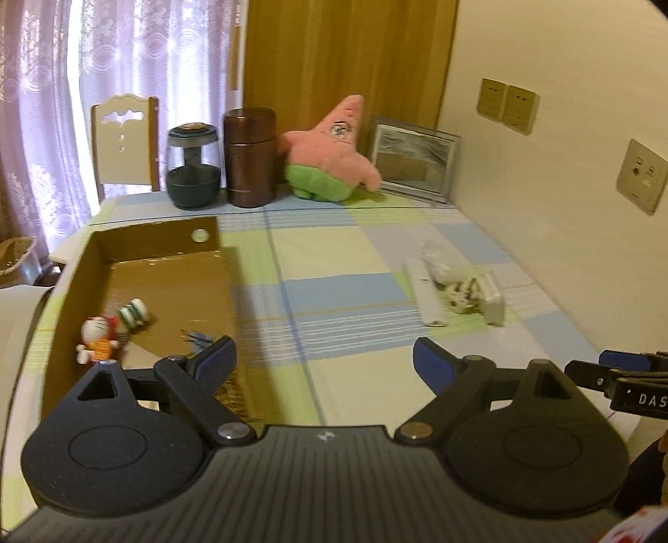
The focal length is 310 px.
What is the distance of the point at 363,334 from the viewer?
0.385 metres

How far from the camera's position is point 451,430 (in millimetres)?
62

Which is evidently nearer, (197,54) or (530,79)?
(530,79)

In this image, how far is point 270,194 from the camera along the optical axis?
0.635 meters

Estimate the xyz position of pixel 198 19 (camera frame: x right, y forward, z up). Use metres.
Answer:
(-0.563, 0.977, 1.096)

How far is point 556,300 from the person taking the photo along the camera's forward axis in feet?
1.507

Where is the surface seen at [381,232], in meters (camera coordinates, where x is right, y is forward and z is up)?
(0.108, 0.588, 0.065)

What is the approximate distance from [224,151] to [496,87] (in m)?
0.587

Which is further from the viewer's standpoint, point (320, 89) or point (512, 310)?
point (320, 89)

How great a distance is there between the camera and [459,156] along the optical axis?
0.689m

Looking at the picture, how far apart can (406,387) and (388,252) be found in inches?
10.50

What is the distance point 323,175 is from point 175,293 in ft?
1.185

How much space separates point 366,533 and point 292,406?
0.938 feet

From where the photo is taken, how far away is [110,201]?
58.8 centimetres

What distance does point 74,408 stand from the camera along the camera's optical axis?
0.174 feet

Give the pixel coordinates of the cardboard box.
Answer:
(228,301)

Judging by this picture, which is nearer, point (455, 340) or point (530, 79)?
point (455, 340)

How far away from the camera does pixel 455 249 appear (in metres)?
0.568
